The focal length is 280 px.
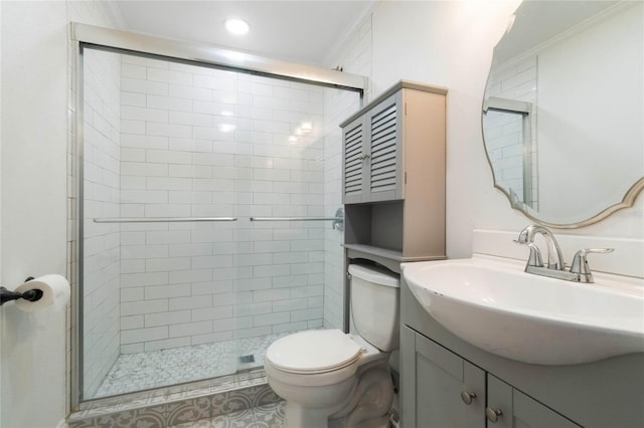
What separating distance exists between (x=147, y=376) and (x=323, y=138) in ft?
7.04

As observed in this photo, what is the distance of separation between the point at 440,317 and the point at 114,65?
2515mm

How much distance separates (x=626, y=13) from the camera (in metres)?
0.71

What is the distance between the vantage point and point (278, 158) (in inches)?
94.0

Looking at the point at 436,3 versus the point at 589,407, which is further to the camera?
the point at 436,3

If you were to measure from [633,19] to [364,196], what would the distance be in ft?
3.33

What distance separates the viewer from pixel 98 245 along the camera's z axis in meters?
1.70

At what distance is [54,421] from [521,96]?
7.59ft

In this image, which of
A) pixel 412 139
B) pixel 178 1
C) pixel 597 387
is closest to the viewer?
pixel 597 387

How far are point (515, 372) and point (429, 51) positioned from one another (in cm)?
136

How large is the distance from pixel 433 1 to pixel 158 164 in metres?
2.09

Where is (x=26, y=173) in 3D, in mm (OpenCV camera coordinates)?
(-1109, -153, 1044)

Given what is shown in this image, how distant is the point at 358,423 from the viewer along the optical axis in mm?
1323

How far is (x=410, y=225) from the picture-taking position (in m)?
1.17

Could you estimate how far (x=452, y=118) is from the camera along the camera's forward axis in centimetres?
121

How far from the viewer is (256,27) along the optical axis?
2018 millimetres

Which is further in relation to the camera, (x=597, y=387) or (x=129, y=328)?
(x=129, y=328)

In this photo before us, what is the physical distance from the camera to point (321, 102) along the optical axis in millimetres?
2447

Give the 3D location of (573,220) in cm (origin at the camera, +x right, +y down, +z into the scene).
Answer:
(72, 2, 80)

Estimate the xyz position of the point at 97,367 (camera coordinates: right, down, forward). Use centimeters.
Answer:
(-131, 90, 162)

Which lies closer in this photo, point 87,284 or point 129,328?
point 87,284

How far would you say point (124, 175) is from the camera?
208 cm

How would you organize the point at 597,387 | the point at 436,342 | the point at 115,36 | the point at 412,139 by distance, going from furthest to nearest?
1. the point at 115,36
2. the point at 412,139
3. the point at 436,342
4. the point at 597,387
